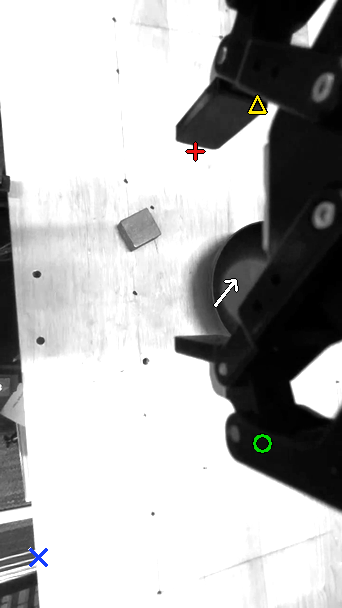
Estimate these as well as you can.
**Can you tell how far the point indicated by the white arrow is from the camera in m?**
0.500 m.

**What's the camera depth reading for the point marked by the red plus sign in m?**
0.481 m.

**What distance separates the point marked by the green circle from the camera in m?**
0.093 m.

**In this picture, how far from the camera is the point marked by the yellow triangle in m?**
0.130 m.

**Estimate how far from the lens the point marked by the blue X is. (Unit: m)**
0.429 m.

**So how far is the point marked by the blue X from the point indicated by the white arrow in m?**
0.435 m.

